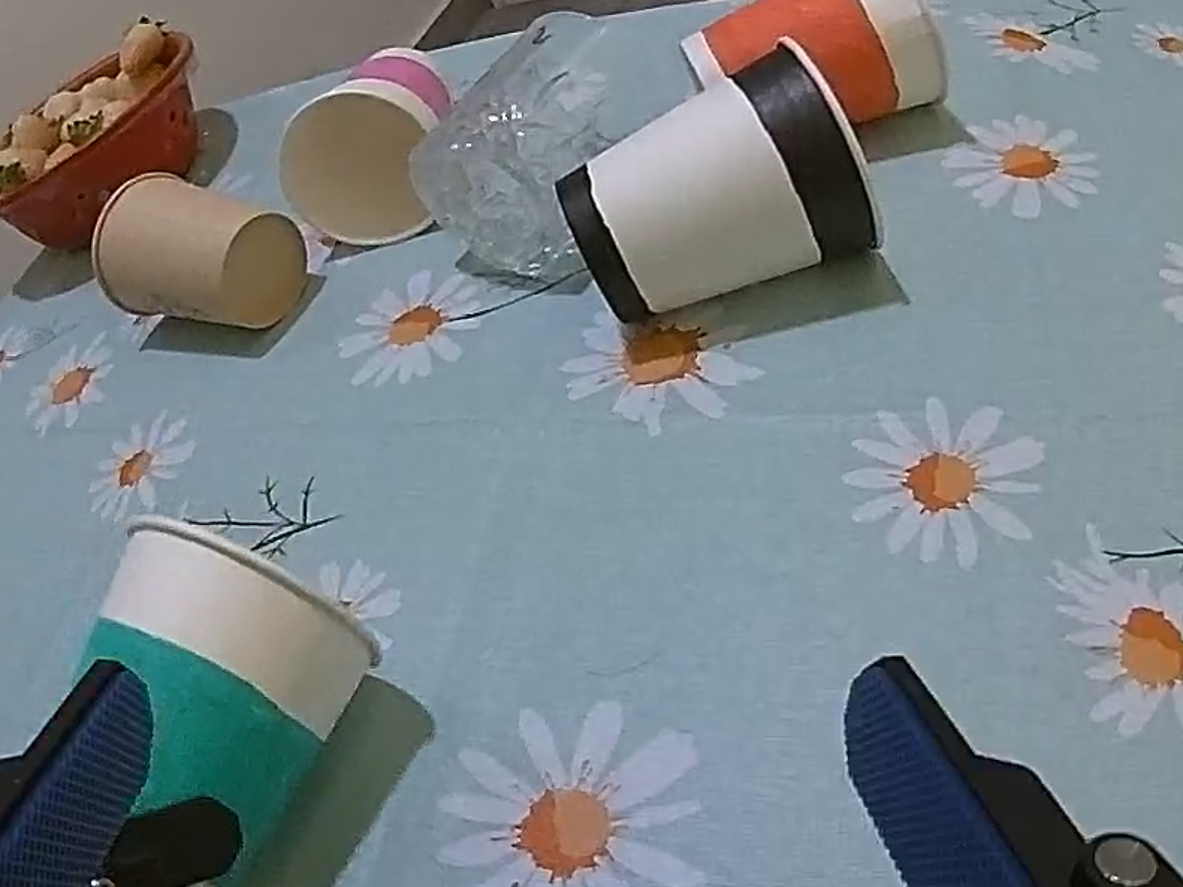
Suppose the wrist-camera picture is spun 180 degrees. Of the orange-banded paper cup @ 863,21 or the black-banded white paper cup @ 747,184, which ends up closer to the image's bottom?
The orange-banded paper cup
Which way should the orange-banded paper cup @ 863,21 be pushed to move it toward the nearest side edge of the photo, right or left?
Right
Would rotating the camera to the left push the orange-banded paper cup @ 863,21 further from the centre of view?
Yes
